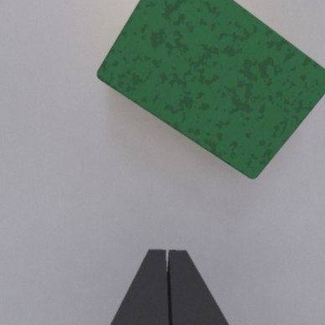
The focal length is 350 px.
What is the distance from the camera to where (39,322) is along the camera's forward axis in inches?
9.74

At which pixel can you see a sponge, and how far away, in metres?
(213, 69), 0.157 metres

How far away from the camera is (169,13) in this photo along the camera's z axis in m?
0.149

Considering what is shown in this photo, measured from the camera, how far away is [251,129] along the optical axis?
16.6cm

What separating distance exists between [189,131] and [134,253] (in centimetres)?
10.4

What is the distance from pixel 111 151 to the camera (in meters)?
0.208

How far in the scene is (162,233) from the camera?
227 mm

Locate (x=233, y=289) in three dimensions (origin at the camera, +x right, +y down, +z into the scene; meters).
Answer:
(0.048, 0.086, 0.242)

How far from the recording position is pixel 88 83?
7.69 inches

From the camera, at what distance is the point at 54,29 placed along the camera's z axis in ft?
0.609

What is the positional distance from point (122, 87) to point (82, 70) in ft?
0.154

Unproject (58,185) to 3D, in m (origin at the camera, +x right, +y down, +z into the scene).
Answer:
(-0.064, 0.014, 0.215)

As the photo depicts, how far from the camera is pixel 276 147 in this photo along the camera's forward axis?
169 mm
